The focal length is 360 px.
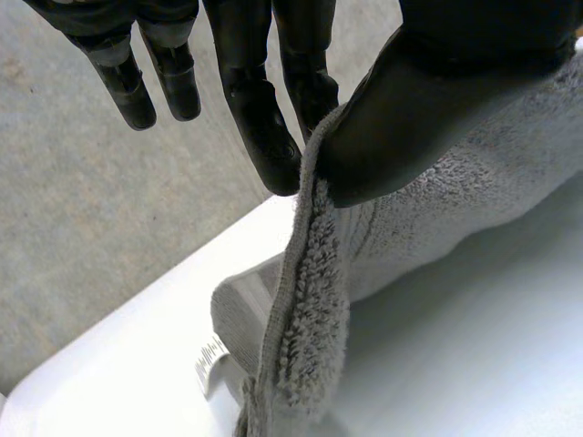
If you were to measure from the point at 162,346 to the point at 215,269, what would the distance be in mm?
163

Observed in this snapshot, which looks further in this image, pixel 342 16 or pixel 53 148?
pixel 342 16

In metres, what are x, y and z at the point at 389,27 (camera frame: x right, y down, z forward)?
(0.248, -0.496, 0.908)

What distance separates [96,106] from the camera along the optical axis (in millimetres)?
607

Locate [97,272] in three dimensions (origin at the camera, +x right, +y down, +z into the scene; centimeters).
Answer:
(-35.0, 9.2, 64.0)

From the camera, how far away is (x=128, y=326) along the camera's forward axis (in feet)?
1.90

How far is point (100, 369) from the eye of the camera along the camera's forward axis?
509mm

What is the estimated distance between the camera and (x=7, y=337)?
586mm

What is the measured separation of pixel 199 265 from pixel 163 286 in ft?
0.25

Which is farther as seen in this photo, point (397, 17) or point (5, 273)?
point (397, 17)

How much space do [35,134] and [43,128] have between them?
0.59 inches

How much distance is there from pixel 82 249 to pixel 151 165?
192 mm

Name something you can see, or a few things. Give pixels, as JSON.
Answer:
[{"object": "white label", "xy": [212, 360]}]

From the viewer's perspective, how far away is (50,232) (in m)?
0.60

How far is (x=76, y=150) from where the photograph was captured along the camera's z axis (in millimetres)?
601

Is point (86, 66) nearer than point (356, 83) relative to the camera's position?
Yes

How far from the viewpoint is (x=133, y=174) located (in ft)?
2.13

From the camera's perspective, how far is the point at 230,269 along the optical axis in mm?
592
